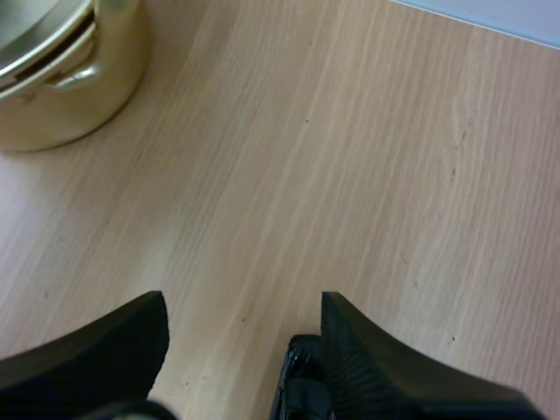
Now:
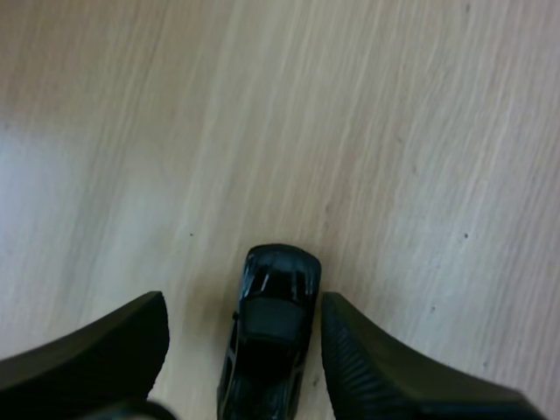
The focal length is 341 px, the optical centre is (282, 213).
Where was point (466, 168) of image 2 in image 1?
[453, 286]
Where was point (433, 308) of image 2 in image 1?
hidden
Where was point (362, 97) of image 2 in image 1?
[379, 227]
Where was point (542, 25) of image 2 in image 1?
[503, 190]
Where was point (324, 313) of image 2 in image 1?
on the gripper
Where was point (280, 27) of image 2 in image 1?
[322, 171]
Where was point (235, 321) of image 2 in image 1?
[280, 396]
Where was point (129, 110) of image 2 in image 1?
[205, 219]
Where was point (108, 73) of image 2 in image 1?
[192, 190]
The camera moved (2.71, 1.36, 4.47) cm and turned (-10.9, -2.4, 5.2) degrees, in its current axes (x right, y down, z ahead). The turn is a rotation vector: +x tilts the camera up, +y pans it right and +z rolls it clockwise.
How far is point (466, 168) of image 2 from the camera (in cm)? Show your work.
In image 1: (453, 286)
Lens distortion: small
Without the rotation = (453, 286) rotated by (10.9, 2.4, -5.2) degrees = (471, 205)
Disparity in y = 205 − 168 = 37 px
Pixels from centre = 205 − 213 = -8 px
Depth = (focal length × move down − pixels from centre × move ahead) ÷ disparity = (341 × 1.36 − (-8) × 4.47) ÷ 37 = (463.76 − (-35.76)) ÷ 37 = 499.52 ÷ 37 = 13.5 cm
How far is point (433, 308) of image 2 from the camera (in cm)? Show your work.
In image 1: hidden, so can't triangulate
Estimated depth ≈ 12.9 cm
